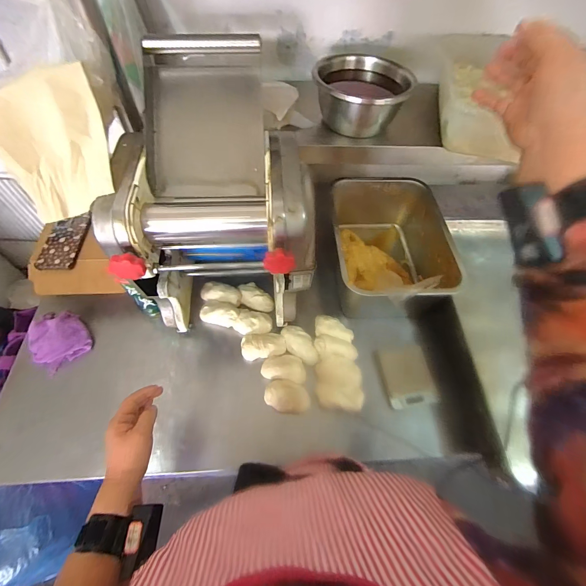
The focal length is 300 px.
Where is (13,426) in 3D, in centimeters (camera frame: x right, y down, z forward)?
(-51.8, 24.7, 56.3)

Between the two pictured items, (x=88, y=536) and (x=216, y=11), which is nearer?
(x=88, y=536)

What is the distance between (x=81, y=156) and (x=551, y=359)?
60.1cm

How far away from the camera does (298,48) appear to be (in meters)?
0.70

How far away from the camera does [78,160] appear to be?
0.42 meters

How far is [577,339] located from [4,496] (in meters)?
1.31

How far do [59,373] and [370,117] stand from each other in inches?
31.82

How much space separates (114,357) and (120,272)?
1.059 feet

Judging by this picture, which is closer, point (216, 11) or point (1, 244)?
point (216, 11)

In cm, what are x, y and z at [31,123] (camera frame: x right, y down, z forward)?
(-34.3, -22.3, 39.8)

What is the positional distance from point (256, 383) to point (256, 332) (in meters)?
0.11

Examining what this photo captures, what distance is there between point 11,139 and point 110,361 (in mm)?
419

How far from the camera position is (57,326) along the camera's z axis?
0.64 meters

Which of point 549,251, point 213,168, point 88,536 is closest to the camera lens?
point 549,251

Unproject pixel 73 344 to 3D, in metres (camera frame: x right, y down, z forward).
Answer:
(-0.472, 0.110, 0.652)

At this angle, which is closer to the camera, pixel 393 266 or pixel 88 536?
pixel 88 536

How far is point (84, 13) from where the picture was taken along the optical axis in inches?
16.21

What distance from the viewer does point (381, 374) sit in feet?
2.17

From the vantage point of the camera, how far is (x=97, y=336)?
68.3 centimetres

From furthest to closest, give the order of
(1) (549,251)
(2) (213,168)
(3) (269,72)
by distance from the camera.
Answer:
(3) (269,72), (2) (213,168), (1) (549,251)

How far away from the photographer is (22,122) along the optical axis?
0.39 m

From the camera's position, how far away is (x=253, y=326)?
690mm

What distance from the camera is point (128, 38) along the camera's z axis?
0.55 meters
